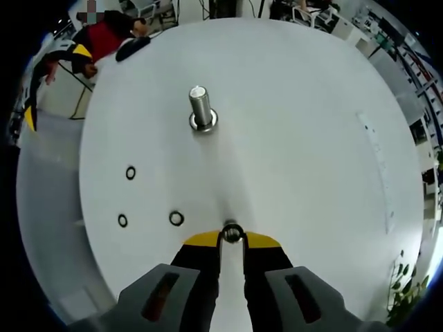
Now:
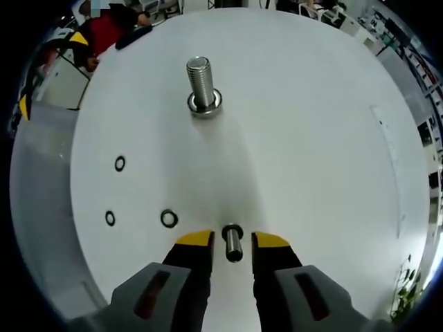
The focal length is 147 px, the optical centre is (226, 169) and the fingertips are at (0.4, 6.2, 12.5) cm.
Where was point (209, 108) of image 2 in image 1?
[207, 126]
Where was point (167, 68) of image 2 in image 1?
[167, 84]
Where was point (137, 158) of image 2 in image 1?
[145, 166]
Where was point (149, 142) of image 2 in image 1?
[155, 154]
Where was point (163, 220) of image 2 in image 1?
[171, 219]
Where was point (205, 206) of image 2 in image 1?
[206, 207]
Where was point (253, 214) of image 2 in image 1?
[249, 214]
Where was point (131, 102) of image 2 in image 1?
[136, 115]
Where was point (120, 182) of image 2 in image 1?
[131, 189]
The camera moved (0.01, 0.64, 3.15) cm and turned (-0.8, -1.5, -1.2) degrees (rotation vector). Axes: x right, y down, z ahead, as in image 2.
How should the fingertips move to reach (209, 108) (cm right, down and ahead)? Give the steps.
Match in image 1: (207, 126)
Lens distortion: too large to triangulate
Estimated depth: about 13.5 cm
Right of the camera: about -1.6 cm
Down from the camera: about -6.0 cm
From the fingertips = (right, down, depth) - fingertips = (-1.6, -6.0, 13.5) - (0.4, 6.2, 12.5) = (-2.0, -12.2, 1.0) cm
Would closing now pinch that exact spot? no
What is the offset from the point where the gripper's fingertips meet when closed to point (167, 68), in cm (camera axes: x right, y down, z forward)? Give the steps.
Match in image 1: (167, 84)
Lens distortion: too large to triangulate
Estimated depth: about 17.1 cm
Right of the camera: about -8.9 cm
Down from the camera: about -15.3 cm
From the fingertips = (right, down, depth) - fingertips = (-8.9, -15.3, 17.1) - (0.4, 6.2, 12.5) = (-9.3, -21.5, 4.6) cm
Would closing now pinch that exact spot? no
